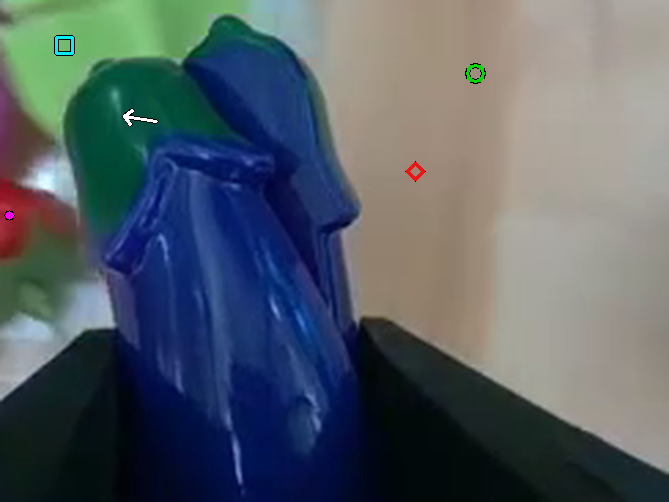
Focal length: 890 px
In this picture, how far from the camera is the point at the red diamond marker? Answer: 8.4 inches
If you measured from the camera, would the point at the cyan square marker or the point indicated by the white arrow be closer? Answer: the point indicated by the white arrow
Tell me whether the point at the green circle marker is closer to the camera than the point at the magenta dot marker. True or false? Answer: false
